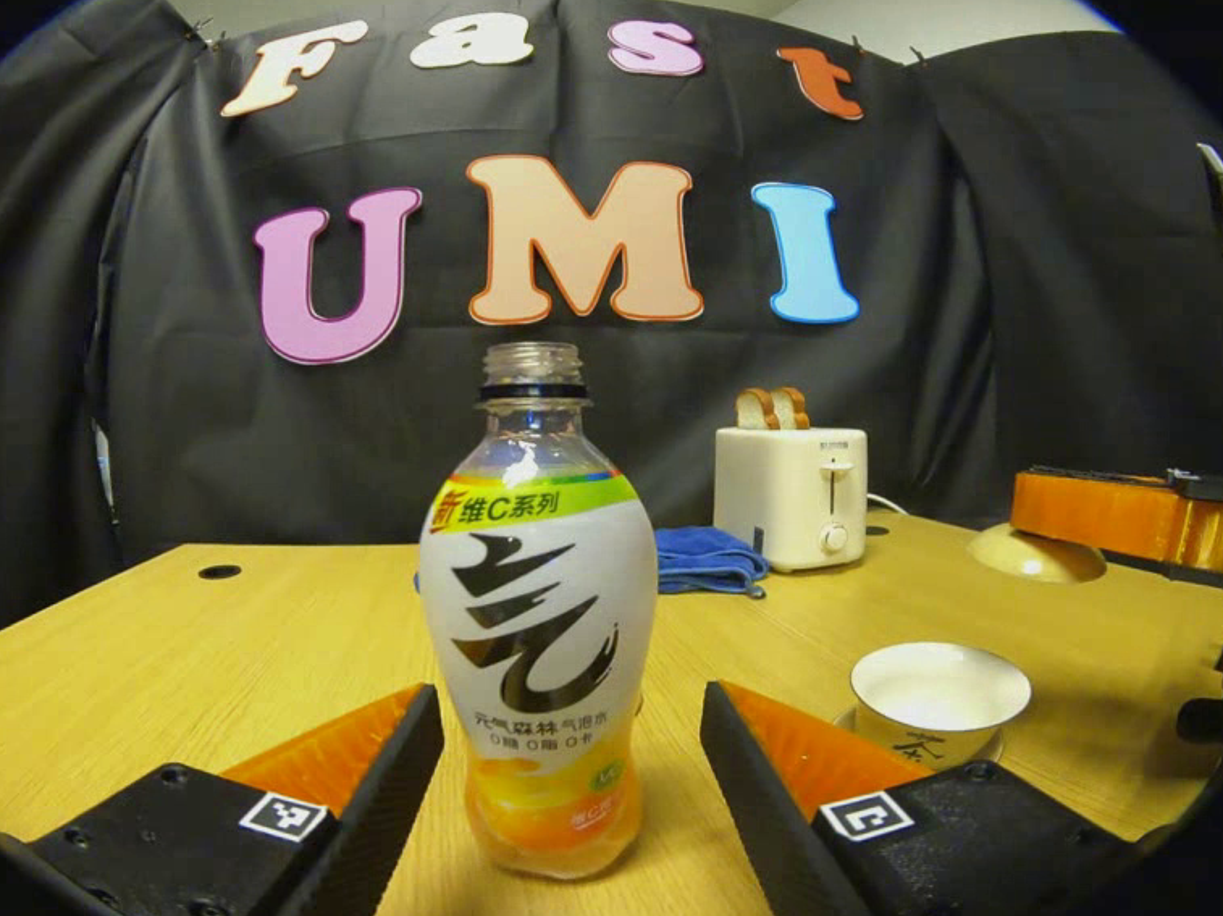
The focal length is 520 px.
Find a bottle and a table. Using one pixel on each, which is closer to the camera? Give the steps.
Bottle: pixel (540, 635), depth ~ 11.2 cm
Table: pixel (189, 651), depth ~ 30.3 cm
Depths: 11.2 < 30.3
Answer: bottle
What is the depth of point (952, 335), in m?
0.758
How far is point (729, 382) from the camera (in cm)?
75.8
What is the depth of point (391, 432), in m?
0.700
